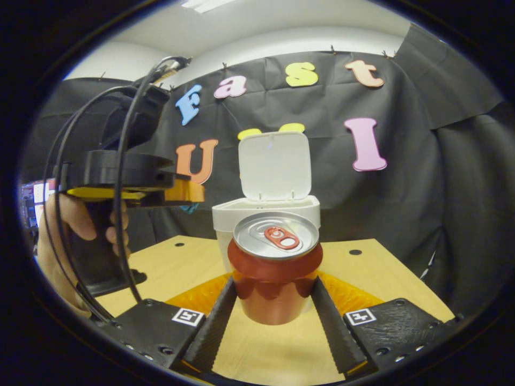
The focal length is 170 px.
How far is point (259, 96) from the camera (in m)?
0.82
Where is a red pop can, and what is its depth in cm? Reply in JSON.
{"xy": [274, 247], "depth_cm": 9.5}
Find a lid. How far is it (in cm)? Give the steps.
Position in the image: (274, 161)
Edges: (239, 168), (310, 164)
Apparent size = √((310 - 239)² + (168 - 164)²) = 71 px
Real size ≈ 19.0 cm
Distance = focal length × real size / apparent size = 170 × 19.0 / 71 = 45.5 cm
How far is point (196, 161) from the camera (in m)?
0.92
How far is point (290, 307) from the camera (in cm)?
10.5
